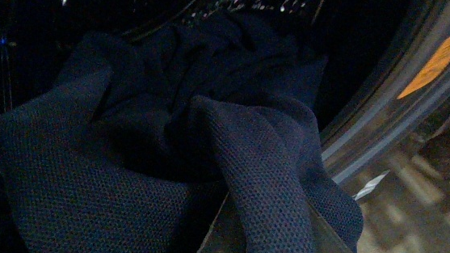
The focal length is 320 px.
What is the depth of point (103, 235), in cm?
7.7
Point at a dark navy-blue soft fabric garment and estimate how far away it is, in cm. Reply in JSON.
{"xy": [102, 224], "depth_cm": 7.7}
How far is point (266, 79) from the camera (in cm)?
25.9
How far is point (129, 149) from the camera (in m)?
0.115
